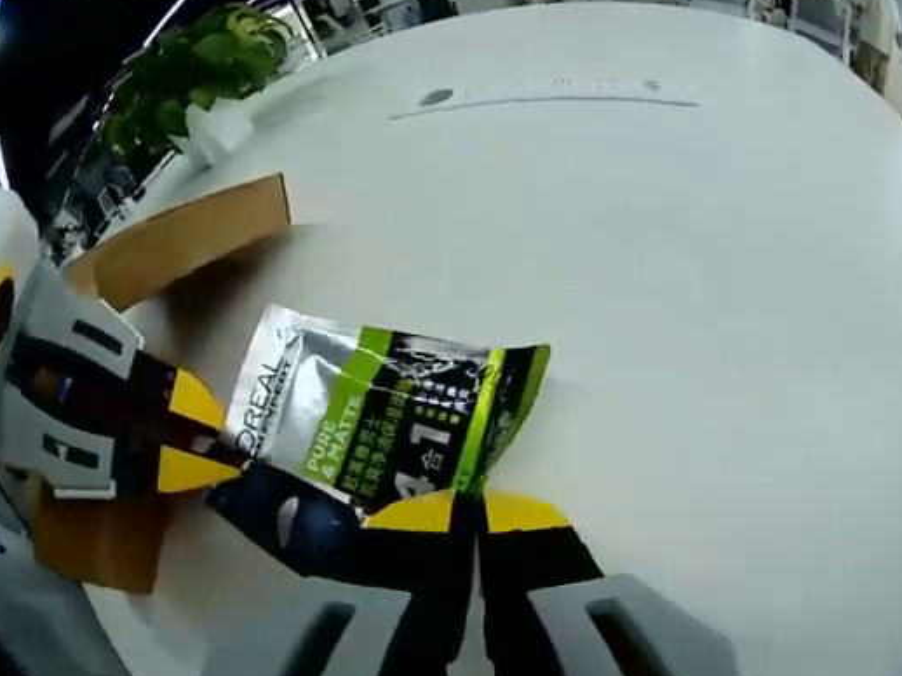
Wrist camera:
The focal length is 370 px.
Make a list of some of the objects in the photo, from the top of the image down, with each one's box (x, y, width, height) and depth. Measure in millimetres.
- white power strip: [394, 77, 304, 41], 270 mm
- black object: [205, 462, 155, 116], 126 mm

